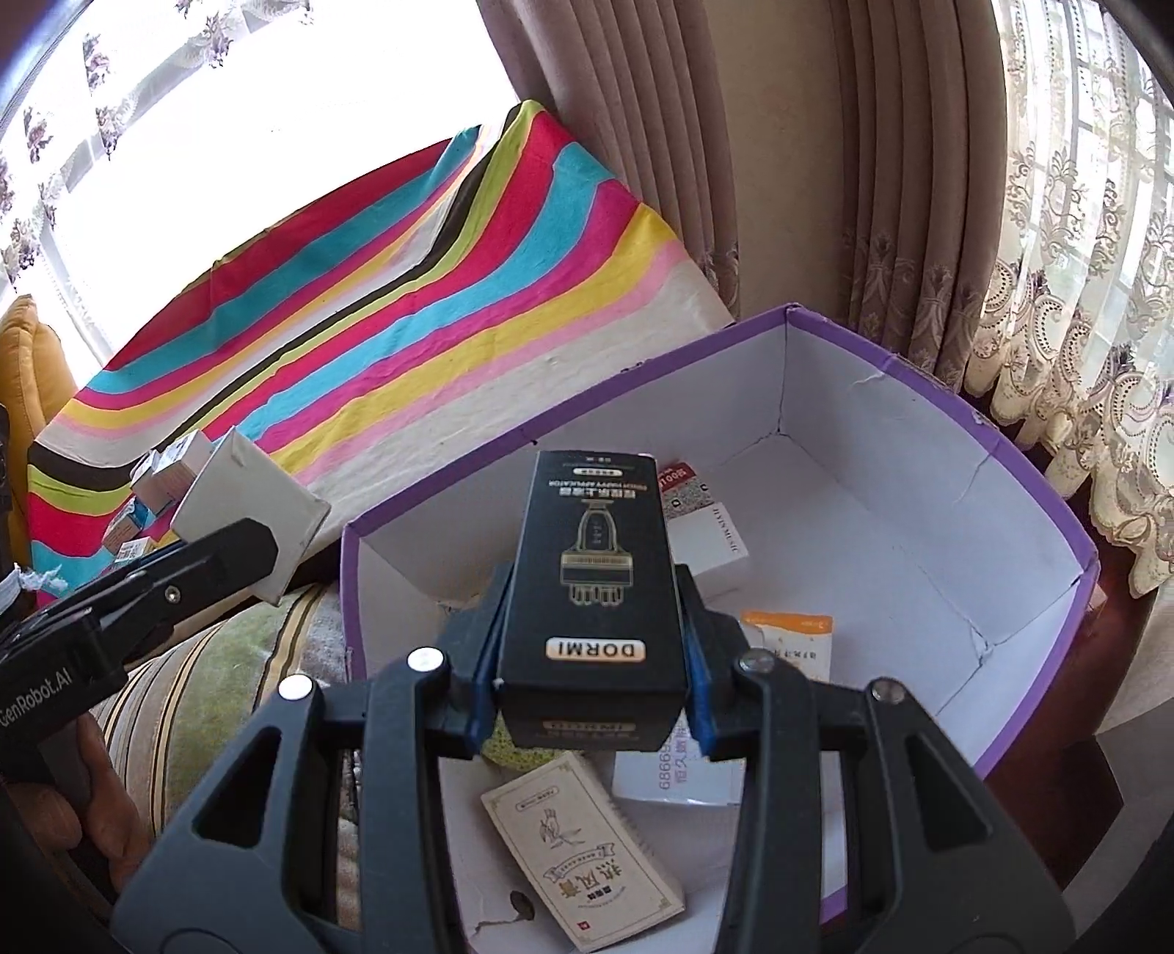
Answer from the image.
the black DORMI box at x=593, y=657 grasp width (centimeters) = 3.7
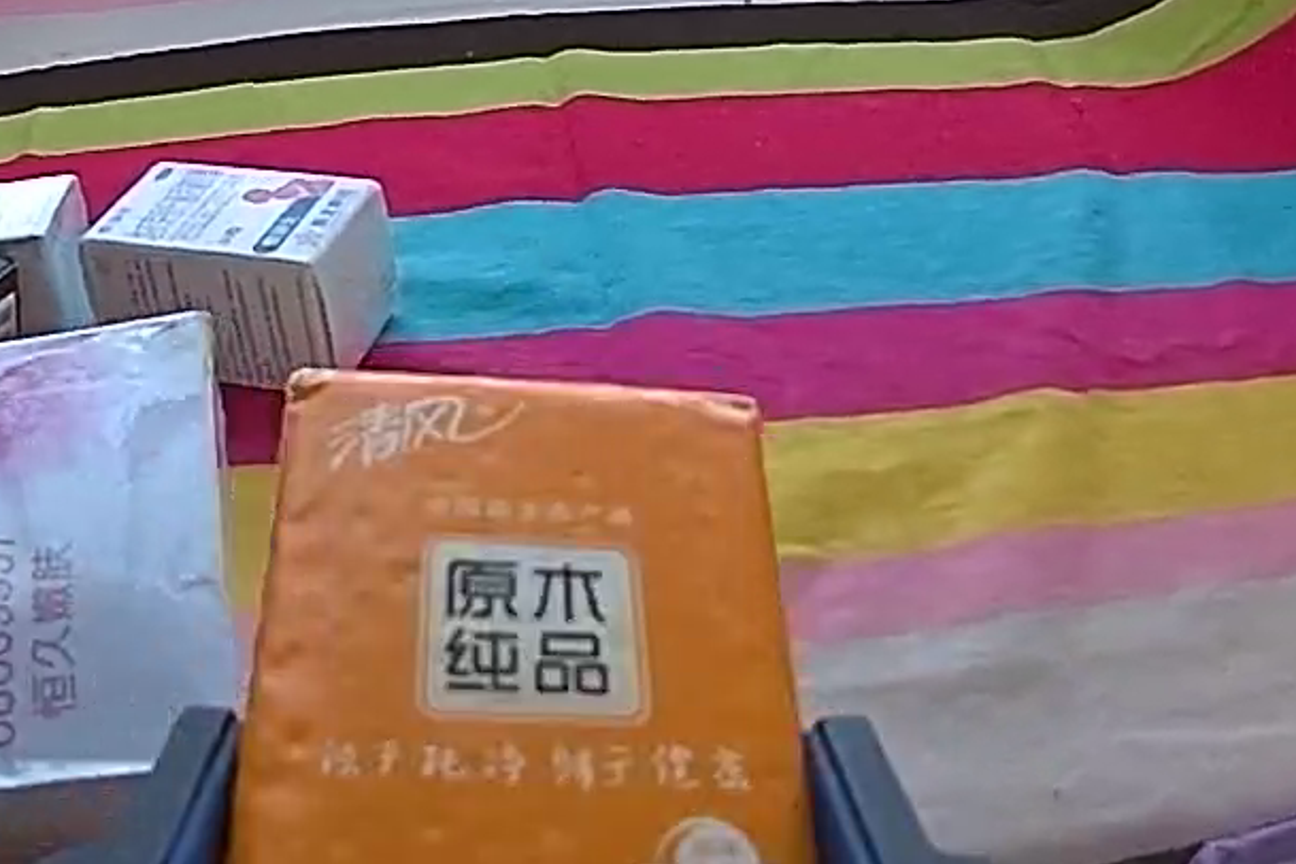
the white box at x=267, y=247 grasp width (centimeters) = 5.4
